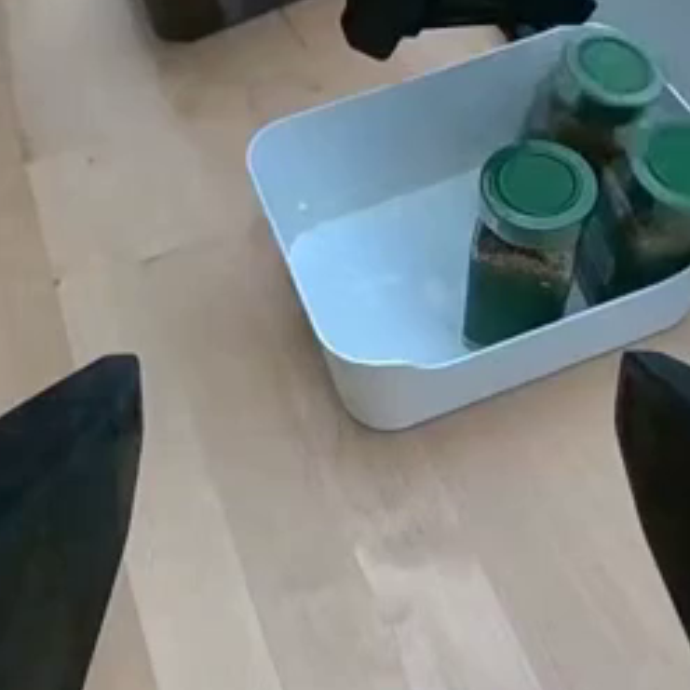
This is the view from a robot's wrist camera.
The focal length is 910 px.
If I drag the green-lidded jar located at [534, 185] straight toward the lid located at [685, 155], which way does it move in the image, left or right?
right
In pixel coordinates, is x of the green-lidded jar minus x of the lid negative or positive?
negative
